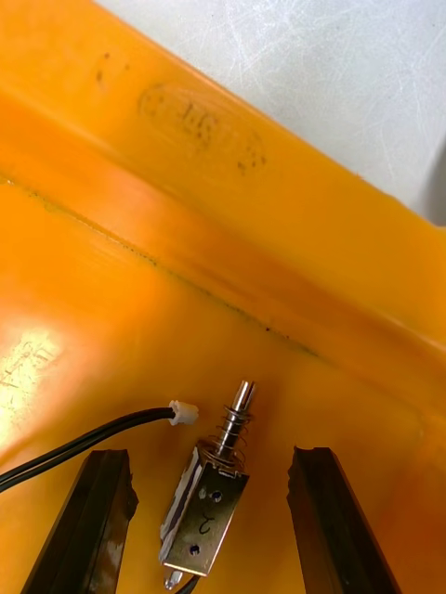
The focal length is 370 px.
Input: Checking: how far is pixel (107, 408) from pixel (158, 31) in centimetres?
Output: around 11.5 cm
Input: Depth estimate for pixel (382, 460), please. Use centimetres.
Output: around 12.1 cm
Input: If you measured straight from pixel (355, 490) to pixel (175, 302) with a ruler, what would you get in centimetres?
Output: around 8.7 cm
Input: Guess how far pixel (175, 302) is from the lens. Use centimetres.
Output: around 11.0 cm
Input: How far back from the lens is pixel (355, 490) in centimetres?
Output: around 12.0 cm
Input: What's the depth to pixel (309, 358) in centimetres?
Output: around 11.7 cm
Input: Find the real distance, not the image one, between pixel (382, 460) and pixel (345, 185). Use centimetres.
Output: around 11.0 cm
